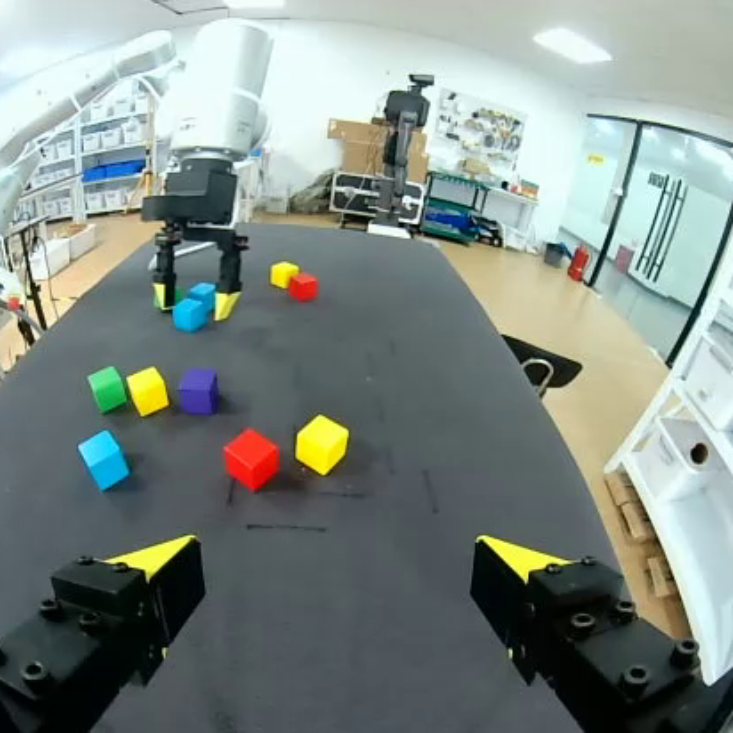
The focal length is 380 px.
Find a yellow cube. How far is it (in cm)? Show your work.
Position in the image: (322, 442)
Opposite edges: (308, 466), (334, 422)
Size in pixels = sqrt((334 - 308)**2 + (466 - 422)**2) = 51 px
True size ~ 4.2 cm
Distance from the camera = focal length * true size / size in pixels = 380 * 4.2 / 51 = 31.3 cm
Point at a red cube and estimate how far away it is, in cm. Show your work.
Position in the image: (251, 454)
Opposite edges: (233, 439), (272, 478)
Size in pixels = sqrt((272 - 233)**2 + (478 - 439)**2) = 55 px
True size ~ 4.3 cm
Distance from the camera = focal length * true size / size in pixels = 380 * 4.3 / 55 = 29.7 cm
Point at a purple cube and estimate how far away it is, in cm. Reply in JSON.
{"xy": [200, 383], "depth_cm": 32.2}
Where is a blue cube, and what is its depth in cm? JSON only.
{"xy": [100, 451], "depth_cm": 24.4}
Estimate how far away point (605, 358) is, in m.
2.355
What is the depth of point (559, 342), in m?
2.376
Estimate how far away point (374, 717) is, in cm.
16.8
